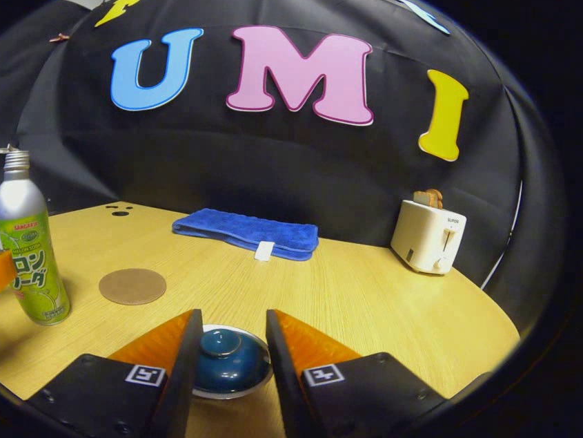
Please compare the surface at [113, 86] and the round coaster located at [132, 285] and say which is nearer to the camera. The round coaster located at [132, 285]
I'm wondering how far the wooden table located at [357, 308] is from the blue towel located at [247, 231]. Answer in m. 0.340 metres
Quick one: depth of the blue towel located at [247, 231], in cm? 53.8 centimetres
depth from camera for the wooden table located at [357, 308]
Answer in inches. 12.0 inches
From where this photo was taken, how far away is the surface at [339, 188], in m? 0.590 metres
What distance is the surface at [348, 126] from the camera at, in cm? 51.1 centimetres
